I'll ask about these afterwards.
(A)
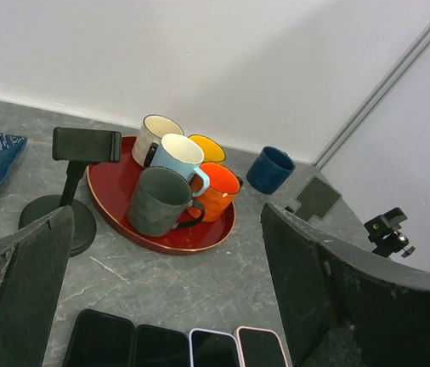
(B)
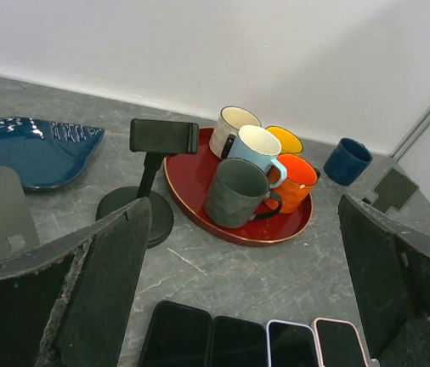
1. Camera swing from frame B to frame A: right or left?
right
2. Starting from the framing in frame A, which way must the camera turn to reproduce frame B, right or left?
left
